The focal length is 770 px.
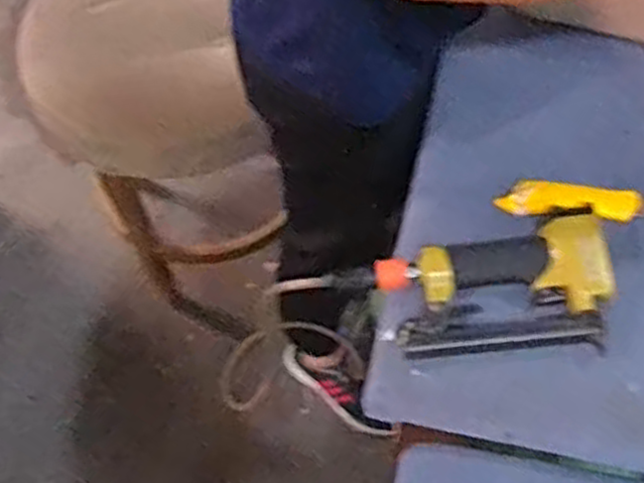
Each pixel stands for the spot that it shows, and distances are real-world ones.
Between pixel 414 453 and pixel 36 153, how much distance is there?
1505 millimetres

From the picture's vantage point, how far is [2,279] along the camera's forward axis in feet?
5.640

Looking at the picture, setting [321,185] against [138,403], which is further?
[138,403]

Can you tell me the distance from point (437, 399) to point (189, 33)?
0.793 metres

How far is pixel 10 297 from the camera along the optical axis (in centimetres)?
171.3

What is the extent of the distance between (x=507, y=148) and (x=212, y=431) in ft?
3.082

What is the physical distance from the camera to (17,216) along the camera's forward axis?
1743 mm

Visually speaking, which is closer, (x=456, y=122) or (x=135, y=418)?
(x=456, y=122)

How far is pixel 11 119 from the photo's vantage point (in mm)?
1930

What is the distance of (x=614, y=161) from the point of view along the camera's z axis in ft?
2.631

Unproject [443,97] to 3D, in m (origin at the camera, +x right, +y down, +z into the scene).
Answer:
(0.131, -0.155, 0.819)

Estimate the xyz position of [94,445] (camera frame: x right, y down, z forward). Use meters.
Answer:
(-0.446, 0.405, 1.550)

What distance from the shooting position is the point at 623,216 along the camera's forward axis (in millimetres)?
731

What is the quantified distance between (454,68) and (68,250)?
46.42 inches

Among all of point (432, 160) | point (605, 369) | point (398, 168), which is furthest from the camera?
point (398, 168)

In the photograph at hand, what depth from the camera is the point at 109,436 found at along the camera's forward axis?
1.552 meters

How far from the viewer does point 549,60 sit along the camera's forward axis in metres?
0.848

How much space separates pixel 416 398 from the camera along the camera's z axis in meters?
0.685

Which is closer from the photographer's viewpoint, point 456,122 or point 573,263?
point 573,263

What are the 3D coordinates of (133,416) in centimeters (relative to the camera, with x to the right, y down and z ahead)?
(-37.3, 34.9, 156.0)

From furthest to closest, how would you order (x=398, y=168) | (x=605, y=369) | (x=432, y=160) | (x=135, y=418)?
(x=135, y=418), (x=398, y=168), (x=432, y=160), (x=605, y=369)

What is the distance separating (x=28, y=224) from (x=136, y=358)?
0.418m

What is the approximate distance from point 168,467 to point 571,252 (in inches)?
41.28
